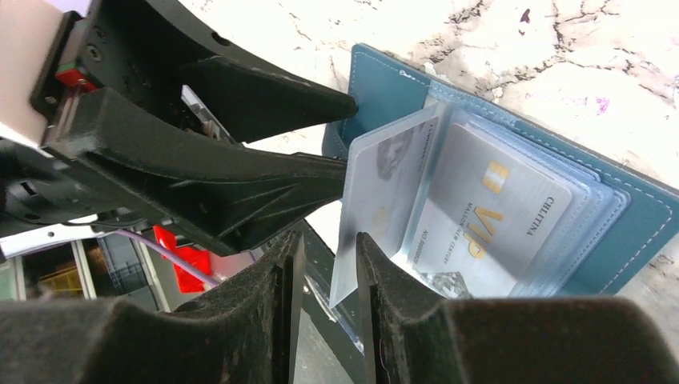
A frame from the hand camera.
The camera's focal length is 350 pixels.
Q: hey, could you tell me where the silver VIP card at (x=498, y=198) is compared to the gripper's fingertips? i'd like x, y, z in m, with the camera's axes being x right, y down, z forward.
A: (0.067, -0.017, -0.013)
